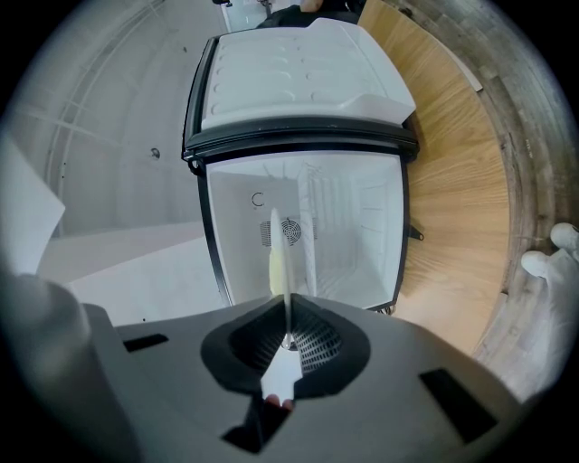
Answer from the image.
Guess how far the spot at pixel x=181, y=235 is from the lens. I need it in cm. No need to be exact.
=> Close to 118 cm.
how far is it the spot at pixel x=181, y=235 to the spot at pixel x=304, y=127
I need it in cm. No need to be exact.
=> 152 cm
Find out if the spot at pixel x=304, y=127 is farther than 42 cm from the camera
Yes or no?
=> No.
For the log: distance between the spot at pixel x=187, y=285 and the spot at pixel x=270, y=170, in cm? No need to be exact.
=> Best guess: 353 cm.
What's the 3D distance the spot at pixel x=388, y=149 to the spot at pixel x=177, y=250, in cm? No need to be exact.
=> About 349 cm, straight-line.
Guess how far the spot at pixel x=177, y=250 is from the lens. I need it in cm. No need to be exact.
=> Its depth is about 245 cm.
